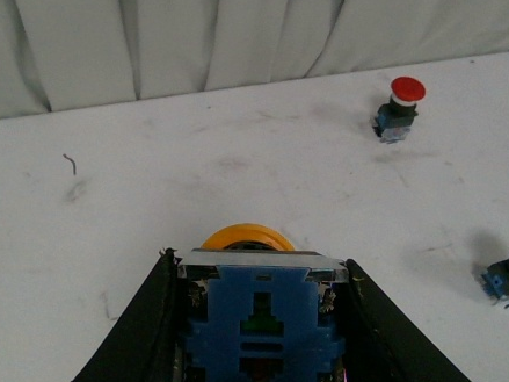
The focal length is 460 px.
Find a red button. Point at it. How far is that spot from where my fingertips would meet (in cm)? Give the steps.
Where the fingertips would meet: at (250, 257), depth: about 10.2 cm
Red button: at (407, 88), depth: about 50.7 cm
Forward = object depth - fingertip depth = 50.7 - 10.2 = 40.5 cm
Right of the fingertips: about 20.8 cm
Down from the fingertips: about -9.9 cm
Total distance = sqrt(forward^2 + right^2 + down^2) = sqrt(40.5^2 + 20.8^2 + (-9.9)^2) = 46.6 cm
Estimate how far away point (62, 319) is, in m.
0.41
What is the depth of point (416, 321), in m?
0.41
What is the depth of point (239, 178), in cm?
51.4
